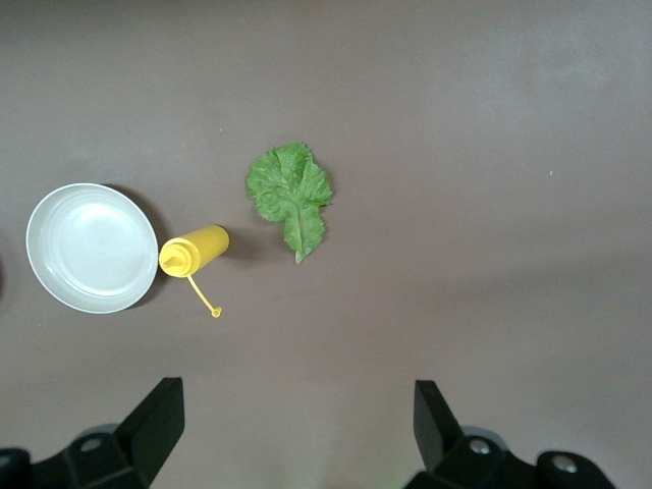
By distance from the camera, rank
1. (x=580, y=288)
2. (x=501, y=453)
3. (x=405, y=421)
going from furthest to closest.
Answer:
1. (x=405, y=421)
2. (x=580, y=288)
3. (x=501, y=453)

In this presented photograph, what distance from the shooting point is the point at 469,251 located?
0.586 m

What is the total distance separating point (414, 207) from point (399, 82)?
0.579 ft

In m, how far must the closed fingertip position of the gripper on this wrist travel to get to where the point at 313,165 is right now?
0.438

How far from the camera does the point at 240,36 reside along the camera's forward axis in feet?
1.795

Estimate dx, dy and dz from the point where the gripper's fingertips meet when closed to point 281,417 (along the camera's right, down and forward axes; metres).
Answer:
(-0.068, 0.229, 0.499)

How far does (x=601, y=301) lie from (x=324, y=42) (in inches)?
21.88

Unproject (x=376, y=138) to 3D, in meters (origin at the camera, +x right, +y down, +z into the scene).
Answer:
(0.069, -0.154, 0.563)

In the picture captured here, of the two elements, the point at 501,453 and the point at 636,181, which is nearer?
the point at 501,453

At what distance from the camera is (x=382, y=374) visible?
0.634 meters

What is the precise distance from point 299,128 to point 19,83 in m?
0.418

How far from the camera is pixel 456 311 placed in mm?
605

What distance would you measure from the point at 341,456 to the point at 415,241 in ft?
1.281

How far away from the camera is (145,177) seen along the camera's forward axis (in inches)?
23.46

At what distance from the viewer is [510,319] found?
0.603 meters

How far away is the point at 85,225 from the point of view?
0.611m

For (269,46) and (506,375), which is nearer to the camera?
(269,46)

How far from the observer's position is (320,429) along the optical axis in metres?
0.662

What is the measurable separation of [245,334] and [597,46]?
25.69 inches

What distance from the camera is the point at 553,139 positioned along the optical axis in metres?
0.548

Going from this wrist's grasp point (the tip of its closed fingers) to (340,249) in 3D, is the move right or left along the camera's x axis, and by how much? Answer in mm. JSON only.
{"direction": "right", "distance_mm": 30}

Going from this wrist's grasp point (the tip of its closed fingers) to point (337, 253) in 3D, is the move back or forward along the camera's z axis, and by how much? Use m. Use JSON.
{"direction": "forward", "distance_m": 0.437}

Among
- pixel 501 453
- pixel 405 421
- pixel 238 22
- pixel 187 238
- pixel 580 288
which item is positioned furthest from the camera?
pixel 405 421

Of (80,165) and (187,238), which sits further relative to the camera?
(80,165)

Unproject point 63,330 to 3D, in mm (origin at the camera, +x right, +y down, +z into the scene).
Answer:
(-445, 142, 656)

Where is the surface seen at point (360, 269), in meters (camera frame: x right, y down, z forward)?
(0.048, 0.036, 0.603)

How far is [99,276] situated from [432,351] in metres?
0.544
